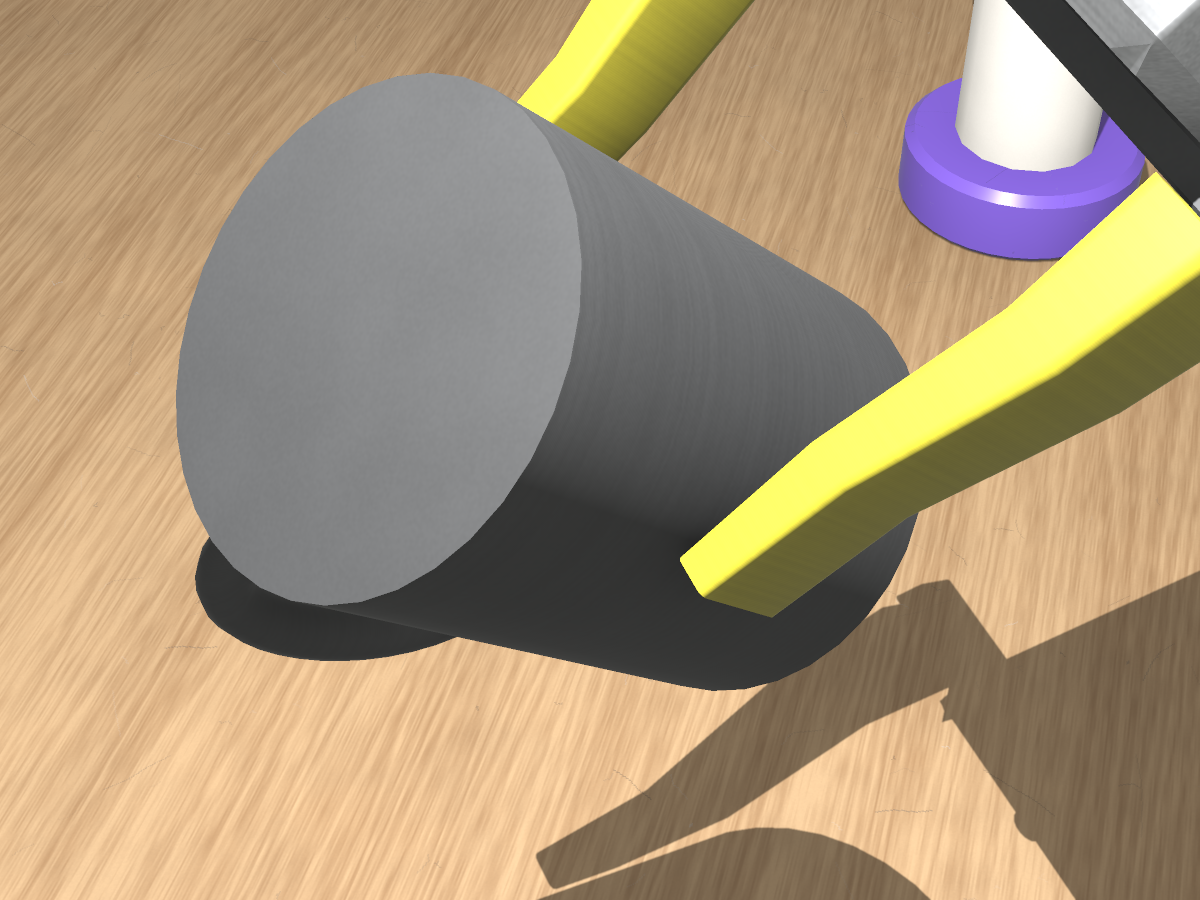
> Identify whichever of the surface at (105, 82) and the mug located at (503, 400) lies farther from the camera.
surface at (105, 82)
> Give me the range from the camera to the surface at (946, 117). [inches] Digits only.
32.9
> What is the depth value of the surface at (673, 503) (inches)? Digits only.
10.0
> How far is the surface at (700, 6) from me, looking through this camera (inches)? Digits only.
11.5
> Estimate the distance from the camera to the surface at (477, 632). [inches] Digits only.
10.4
